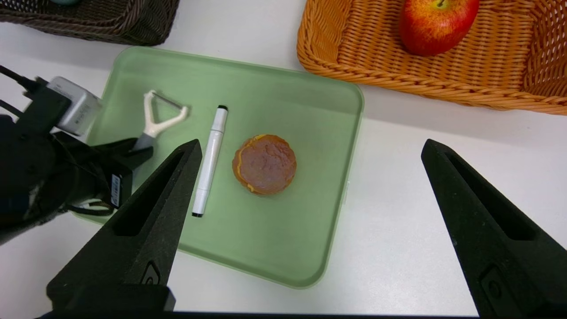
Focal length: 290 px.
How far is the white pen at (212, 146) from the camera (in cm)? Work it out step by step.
Real size ≈ 15.4 cm
Opposite edges: (196, 216), (223, 105)
Apparent size = sqrt((223 - 196)^2 + (216 - 105)^2) = 114 px
Depth = focal length * real size / apparent size = 290 * 15.4 / 114 = 39.2 cm
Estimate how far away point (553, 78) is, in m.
0.304
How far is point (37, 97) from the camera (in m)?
0.258
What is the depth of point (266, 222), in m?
0.369
